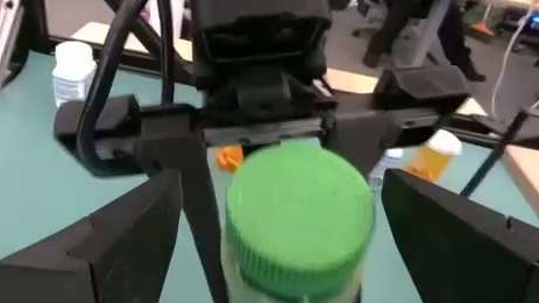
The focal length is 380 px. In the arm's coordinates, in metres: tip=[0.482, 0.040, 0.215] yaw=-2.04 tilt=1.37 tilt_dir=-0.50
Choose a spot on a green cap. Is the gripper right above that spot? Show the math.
Green cap: pixel (302, 210)
Where the gripper would land: (281, 182)
Gap right in the image ≈ 0.003 m
Gap up in the image ≈ -0.015 m
Image right, in the arm's axes = (cos(yaw), sin(yaw)) = (cos(-2.04), sin(-2.04)) = (-0.452, -0.892)
Image up, in the arm's axes = (-sin(yaw), cos(yaw)) = (0.892, -0.452)
Move = gap right × image right + gap up × image up = 0.003 × (-0.452, -0.892) + (-0.015) × (0.892, -0.452) = (-0.015, 0.004) m
Target = tip + move = (0.482, 0.040) + (-0.015, 0.004) = (0.467, 0.044) m
Distance to move = √((-0.015)² + 0.004²) = 0.016 m
Lined up (within 0.02 m)? 0.016 < 0.02, so yes
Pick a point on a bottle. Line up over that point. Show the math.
Bottle: pixel (73, 70)
Where the gripper would land: (281, 182)
Gap right in the image ≈ -0.190 m
Gap up in the image ≈ 0.310 m
Image right, in the arm's axes = (cos(yaw), sin(yaw)) = (cos(-2.04), sin(-2.04)) = (-0.452, -0.892)
Image up, in the arm's axes = (-sin(yaw), cos(yaw)) = (0.892, -0.452)
Move = gap right × image right + gap up × image up = -0.190 × (-0.452, -0.892) + 0.310 × (0.892, -0.452) = (0.362, 0.029) m
Target = tip + move = (0.482, 0.040) + (0.362, 0.029) = (0.844, 0.069) m
Distance to move = √(0.362² + 0.029²) = 0.363 m
Already lined up (within 0.02 m)? 0.363 ≥ 0.02, so no
